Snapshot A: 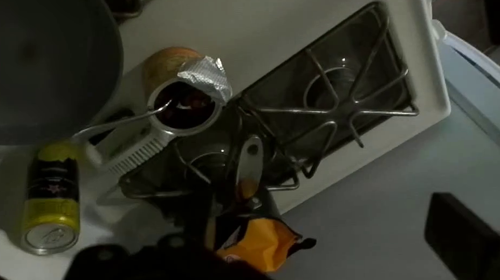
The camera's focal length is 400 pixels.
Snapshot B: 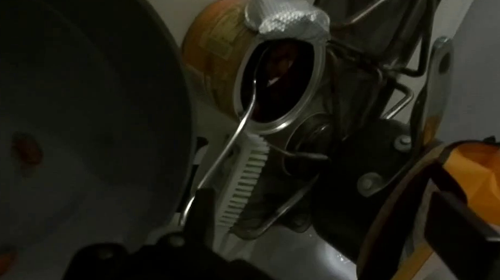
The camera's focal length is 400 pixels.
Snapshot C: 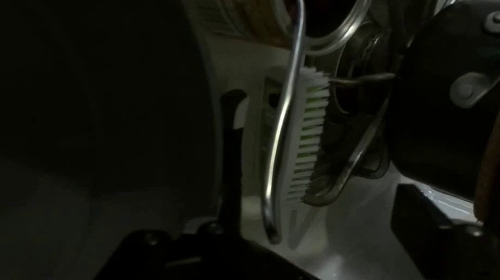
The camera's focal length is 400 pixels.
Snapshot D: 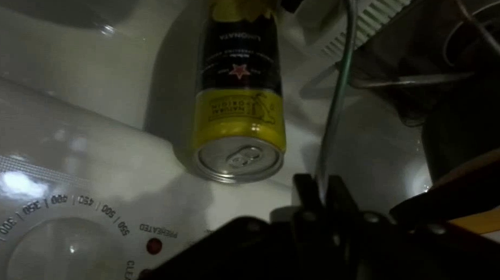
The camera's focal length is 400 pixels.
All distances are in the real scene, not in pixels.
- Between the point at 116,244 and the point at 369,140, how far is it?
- 325 millimetres.
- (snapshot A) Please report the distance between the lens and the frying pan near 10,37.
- 375 millimetres.
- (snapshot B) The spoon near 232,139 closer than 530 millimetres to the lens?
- Yes.
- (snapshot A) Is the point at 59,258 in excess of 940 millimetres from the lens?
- No.
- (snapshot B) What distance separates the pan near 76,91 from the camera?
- 205 millimetres.
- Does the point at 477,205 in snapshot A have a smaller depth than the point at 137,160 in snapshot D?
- No.
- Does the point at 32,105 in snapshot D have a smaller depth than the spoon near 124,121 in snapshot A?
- Yes.
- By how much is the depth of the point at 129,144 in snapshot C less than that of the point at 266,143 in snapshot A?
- 474 millimetres.
